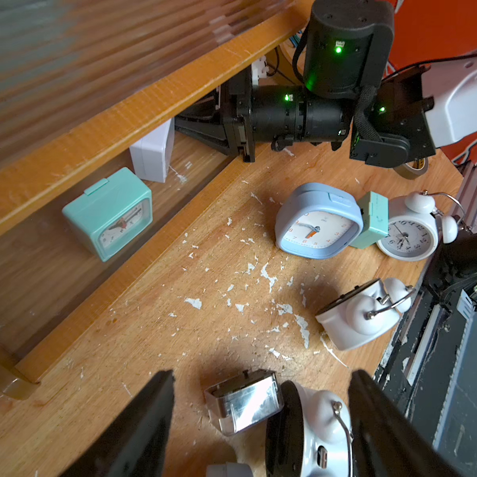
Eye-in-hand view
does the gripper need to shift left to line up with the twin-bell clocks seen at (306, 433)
No.

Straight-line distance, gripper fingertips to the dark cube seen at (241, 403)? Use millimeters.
Roughly 153 mm.

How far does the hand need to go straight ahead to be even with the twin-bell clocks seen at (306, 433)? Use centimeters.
Roughly 5.7 cm.

